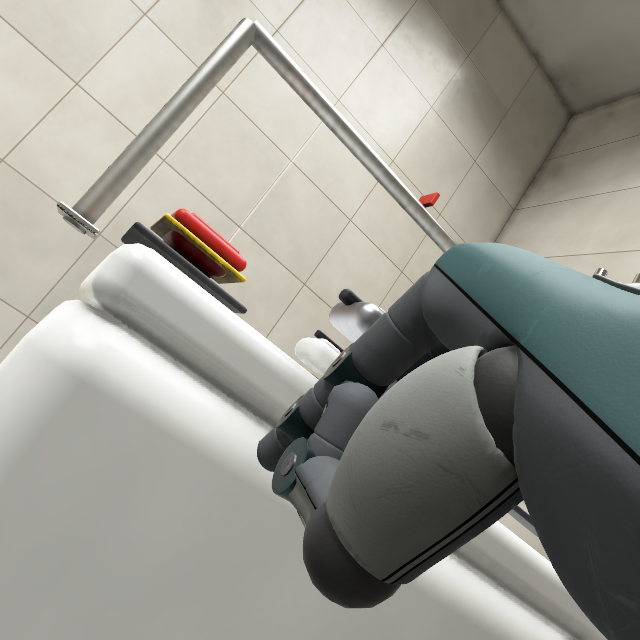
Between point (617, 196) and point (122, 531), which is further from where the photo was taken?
point (617, 196)

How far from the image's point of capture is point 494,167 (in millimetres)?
2113

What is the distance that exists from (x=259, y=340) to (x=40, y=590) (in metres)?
0.149

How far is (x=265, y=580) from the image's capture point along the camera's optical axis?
256 mm

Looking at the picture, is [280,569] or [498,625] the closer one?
[280,569]

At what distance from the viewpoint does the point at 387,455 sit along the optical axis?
0.286 ft

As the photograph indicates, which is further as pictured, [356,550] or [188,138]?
[188,138]

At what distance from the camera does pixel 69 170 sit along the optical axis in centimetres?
138.6

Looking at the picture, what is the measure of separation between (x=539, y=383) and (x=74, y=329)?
20.6 centimetres

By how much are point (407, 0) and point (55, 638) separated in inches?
86.13

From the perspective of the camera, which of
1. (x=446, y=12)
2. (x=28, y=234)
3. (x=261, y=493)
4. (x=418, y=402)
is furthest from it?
(x=446, y=12)

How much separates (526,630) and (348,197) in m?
1.590

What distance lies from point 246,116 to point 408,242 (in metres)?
0.760

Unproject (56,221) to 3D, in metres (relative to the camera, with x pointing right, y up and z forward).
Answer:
(-0.739, 0.276, 1.378)

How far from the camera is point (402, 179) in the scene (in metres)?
1.900

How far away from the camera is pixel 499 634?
339 mm

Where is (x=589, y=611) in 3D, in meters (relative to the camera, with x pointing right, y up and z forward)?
(0.034, -0.037, 0.062)

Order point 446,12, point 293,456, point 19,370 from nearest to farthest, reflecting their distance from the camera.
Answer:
point 293,456 → point 19,370 → point 446,12

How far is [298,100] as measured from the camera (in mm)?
1689

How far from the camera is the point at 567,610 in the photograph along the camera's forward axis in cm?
40.1

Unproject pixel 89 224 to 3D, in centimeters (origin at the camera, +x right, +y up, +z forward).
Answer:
(-25.3, 10.5, 53.9)

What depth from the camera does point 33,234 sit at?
4.444ft

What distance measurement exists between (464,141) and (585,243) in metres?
0.654
